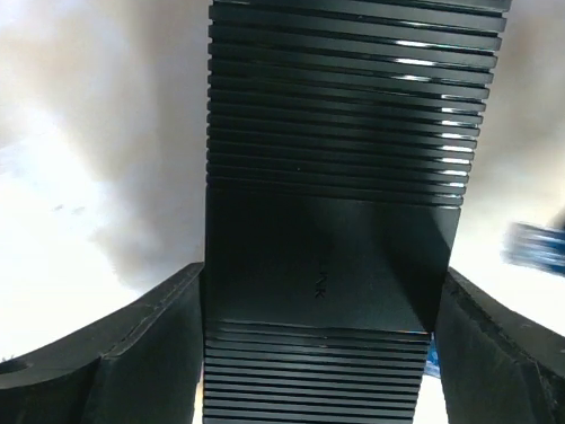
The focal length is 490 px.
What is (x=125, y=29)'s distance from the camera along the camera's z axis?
13.3 centimetres

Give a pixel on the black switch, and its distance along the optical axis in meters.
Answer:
[340,94], 0.112 meters

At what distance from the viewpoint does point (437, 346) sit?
14.2 centimetres

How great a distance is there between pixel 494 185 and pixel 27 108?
0.495 ft

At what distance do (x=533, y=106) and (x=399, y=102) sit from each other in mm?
80

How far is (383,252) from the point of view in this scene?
0.414ft

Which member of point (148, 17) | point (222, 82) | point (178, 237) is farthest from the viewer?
point (178, 237)

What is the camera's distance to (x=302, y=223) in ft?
0.41

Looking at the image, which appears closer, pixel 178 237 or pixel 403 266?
pixel 403 266

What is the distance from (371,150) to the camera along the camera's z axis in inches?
4.59

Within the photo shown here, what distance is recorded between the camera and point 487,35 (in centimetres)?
10.6

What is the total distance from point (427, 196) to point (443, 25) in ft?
0.13

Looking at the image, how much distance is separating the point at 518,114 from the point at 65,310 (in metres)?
0.16

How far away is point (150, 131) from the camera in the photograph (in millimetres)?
143

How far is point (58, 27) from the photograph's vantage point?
0.427 feet

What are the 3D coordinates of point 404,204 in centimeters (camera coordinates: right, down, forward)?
(3.1, -0.2, 12.2)

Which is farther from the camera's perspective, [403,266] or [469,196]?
[469,196]

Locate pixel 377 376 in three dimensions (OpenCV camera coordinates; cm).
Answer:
(2.8, 4.8, 13.9)
